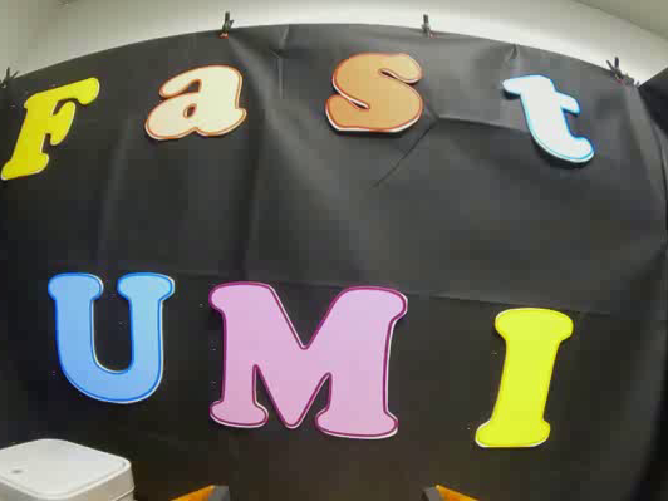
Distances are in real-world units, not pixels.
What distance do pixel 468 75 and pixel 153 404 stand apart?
98.5 centimetres

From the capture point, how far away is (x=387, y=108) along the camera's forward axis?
0.73 metres

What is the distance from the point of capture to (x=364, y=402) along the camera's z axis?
0.62 m

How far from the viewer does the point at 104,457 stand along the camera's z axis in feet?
1.44

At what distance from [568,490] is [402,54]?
104.1 centimetres

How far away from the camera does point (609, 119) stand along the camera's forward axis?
0.69 meters

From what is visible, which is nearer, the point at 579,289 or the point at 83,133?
the point at 579,289

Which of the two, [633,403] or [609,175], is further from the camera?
[609,175]

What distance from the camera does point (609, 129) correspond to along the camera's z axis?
2.251ft

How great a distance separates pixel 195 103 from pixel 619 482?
1.24 meters

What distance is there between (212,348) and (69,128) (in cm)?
66.8

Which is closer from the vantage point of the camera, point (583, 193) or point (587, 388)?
point (587, 388)

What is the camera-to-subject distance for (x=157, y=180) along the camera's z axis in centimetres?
74.2

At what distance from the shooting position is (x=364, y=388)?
62.3cm

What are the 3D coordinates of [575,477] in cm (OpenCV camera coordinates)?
(47.5, 45.4, 54.1)

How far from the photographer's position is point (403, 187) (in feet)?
2.25

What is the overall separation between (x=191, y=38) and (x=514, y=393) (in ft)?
3.60

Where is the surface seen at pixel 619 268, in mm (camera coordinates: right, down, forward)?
(531, 8, 612)

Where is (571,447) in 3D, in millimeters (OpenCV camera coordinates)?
(449, 380, 556)

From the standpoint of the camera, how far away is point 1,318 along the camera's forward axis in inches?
26.08

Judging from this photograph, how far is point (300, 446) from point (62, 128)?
36.93 inches
